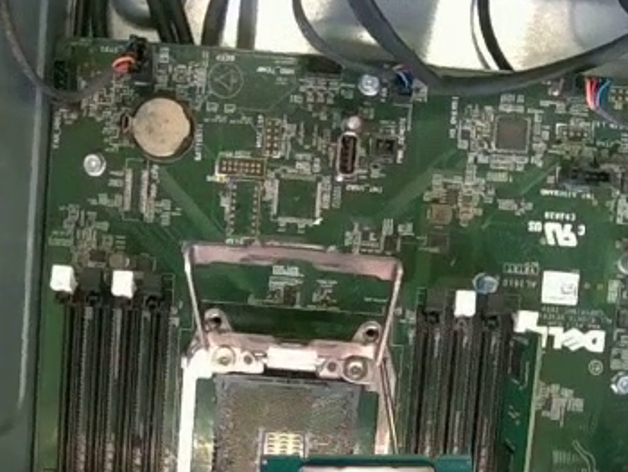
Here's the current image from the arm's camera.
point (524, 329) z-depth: 23.5 cm
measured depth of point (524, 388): 22.8 cm
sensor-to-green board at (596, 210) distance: 25.5 cm
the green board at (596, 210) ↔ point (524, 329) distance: 5.5 cm
